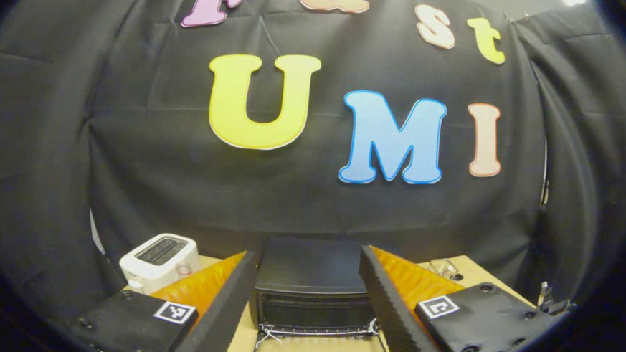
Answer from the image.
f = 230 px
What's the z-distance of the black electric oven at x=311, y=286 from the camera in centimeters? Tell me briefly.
The black electric oven at x=311, y=286 sits about 38.5 cm away.

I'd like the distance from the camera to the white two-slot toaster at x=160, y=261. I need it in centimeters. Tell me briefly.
41.7 cm or so.

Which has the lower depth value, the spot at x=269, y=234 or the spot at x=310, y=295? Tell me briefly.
The spot at x=310, y=295.

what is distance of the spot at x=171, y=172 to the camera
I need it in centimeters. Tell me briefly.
Looks like 62.9 cm.

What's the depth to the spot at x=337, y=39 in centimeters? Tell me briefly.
The depth is 60.5 cm.

